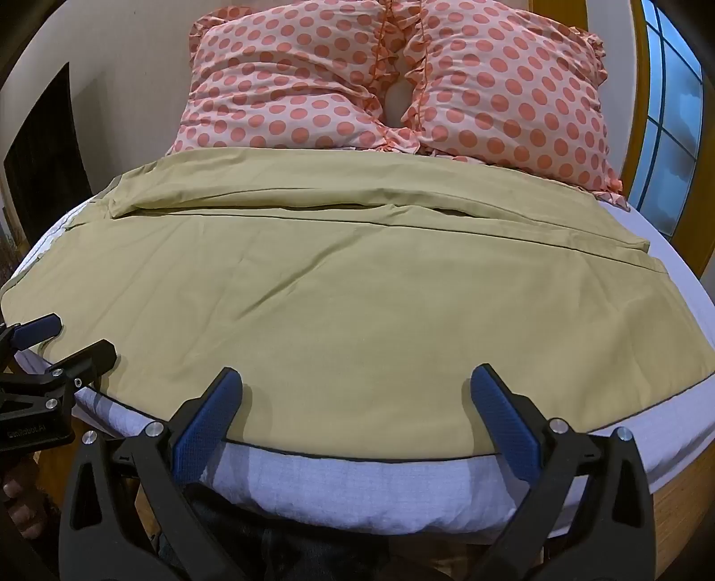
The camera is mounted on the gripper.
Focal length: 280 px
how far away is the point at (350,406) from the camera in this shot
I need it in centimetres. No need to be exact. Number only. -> 10
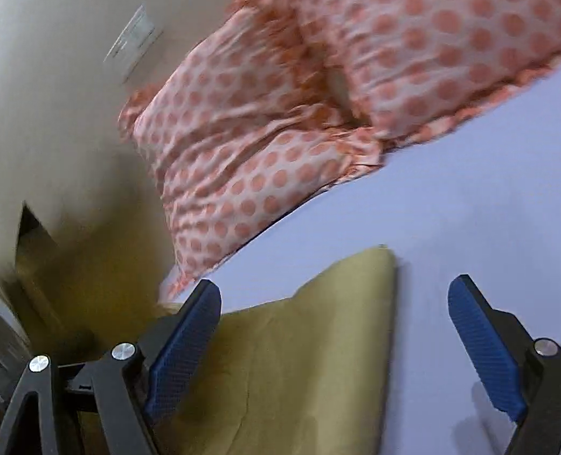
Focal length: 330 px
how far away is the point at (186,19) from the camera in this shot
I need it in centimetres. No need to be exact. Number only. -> 55
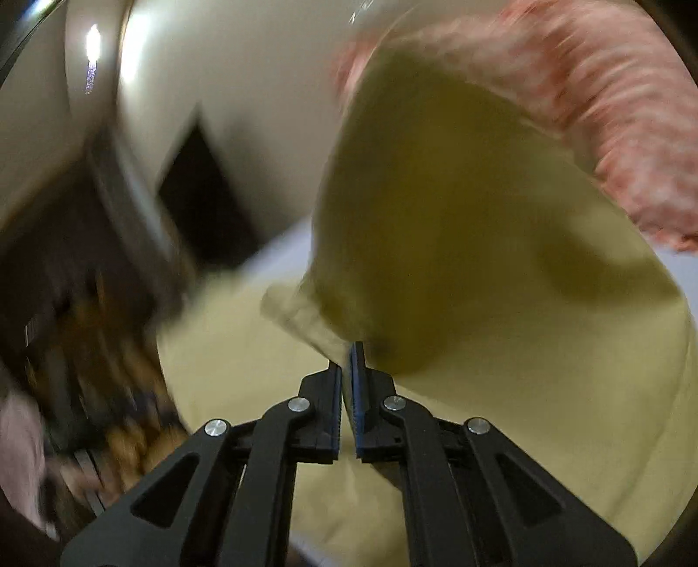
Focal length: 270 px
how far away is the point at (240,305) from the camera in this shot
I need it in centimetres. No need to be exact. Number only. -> 42
